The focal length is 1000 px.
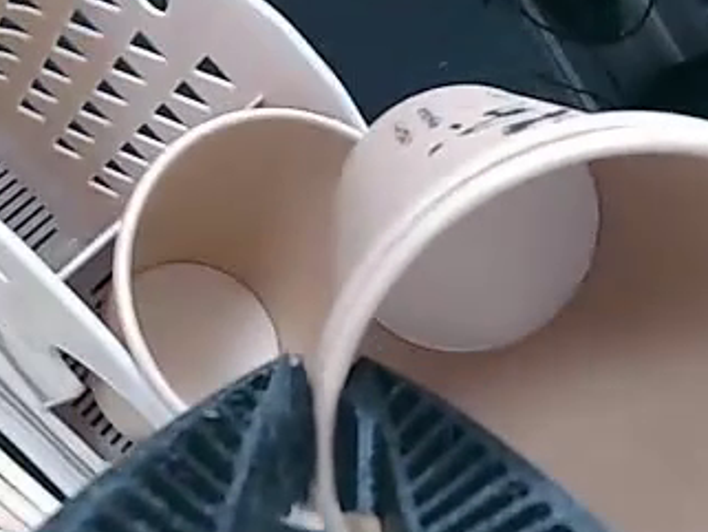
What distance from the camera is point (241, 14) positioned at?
23.2cm

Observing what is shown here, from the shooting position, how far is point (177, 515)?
0.103m

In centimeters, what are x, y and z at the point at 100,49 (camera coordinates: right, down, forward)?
(-6.8, -5.8, 27.2)

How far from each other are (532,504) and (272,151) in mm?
151

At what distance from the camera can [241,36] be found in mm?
237

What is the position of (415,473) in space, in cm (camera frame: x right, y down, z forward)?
(0.7, 2.3, 11.0)

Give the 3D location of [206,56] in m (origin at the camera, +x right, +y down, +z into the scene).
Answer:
(-0.037, -0.053, 0.251)

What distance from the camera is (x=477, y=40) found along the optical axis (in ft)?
1.472

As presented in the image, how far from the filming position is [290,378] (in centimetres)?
12.8

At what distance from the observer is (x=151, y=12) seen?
25.1 centimetres

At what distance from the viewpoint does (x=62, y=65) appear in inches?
11.34

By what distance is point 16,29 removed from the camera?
0.943 feet

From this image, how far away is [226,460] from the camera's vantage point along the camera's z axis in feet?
0.370
